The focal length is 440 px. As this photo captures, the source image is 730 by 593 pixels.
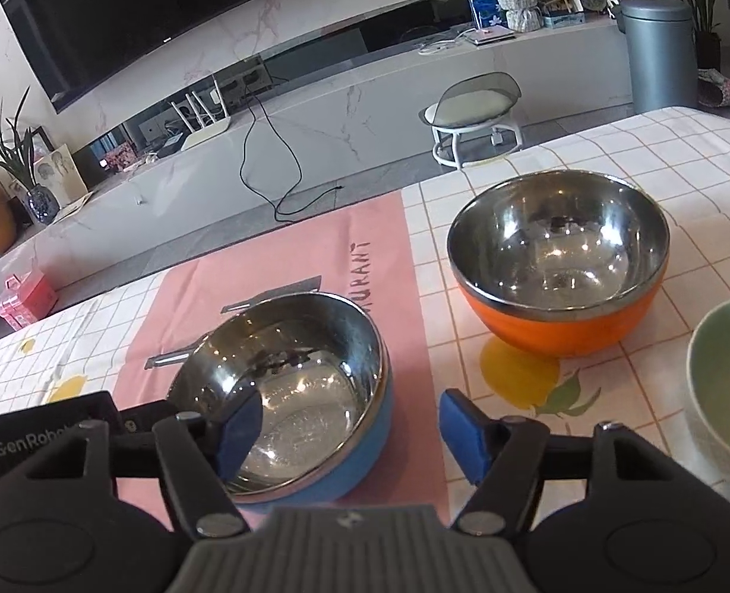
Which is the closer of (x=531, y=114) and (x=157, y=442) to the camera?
(x=157, y=442)

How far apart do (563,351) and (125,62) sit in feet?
5.43

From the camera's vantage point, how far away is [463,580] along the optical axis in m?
0.04

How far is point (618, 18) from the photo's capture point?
1025 mm

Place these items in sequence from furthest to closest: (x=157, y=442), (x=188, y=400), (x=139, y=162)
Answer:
(x=139, y=162)
(x=188, y=400)
(x=157, y=442)

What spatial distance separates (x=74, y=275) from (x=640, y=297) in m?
2.04

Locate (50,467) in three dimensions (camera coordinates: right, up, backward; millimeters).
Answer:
(-59, -32, -64)

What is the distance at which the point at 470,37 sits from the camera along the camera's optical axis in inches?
49.99

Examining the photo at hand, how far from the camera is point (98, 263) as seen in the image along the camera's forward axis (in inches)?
64.04

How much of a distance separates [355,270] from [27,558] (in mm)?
333

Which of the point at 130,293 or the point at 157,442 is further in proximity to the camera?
the point at 130,293

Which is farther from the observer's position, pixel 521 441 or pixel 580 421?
pixel 580 421

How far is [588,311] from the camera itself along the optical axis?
178 millimetres

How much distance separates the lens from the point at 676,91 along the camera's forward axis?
3.255 feet

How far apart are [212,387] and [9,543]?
20.1 centimetres

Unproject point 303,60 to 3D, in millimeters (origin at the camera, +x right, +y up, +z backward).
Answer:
(-213, 838, -1418)

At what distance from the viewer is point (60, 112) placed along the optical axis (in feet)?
4.42

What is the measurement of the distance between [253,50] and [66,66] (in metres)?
0.74

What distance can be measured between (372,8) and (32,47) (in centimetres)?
130.4

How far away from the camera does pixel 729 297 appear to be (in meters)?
0.21

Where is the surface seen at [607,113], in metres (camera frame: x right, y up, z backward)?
(0.805, 0.599, -1.221)

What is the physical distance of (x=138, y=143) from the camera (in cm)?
155.4

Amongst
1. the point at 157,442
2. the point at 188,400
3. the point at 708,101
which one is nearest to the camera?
the point at 157,442
